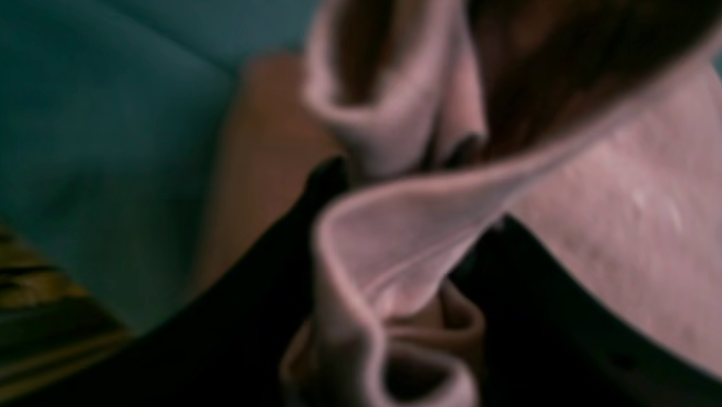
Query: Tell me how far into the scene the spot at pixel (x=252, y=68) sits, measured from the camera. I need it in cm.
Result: 22.5 centimeters
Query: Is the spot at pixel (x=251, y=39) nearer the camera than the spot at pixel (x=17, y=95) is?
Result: yep
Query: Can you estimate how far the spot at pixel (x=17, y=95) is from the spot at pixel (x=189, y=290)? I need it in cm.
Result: 18.0 centimeters
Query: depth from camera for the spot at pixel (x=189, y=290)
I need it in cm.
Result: 23.8 centimeters
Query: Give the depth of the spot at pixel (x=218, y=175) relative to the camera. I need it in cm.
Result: 23.2 centimeters
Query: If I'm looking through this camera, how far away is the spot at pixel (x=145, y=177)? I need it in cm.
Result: 24.9 centimeters
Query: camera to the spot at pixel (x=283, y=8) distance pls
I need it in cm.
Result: 21.7 centimeters
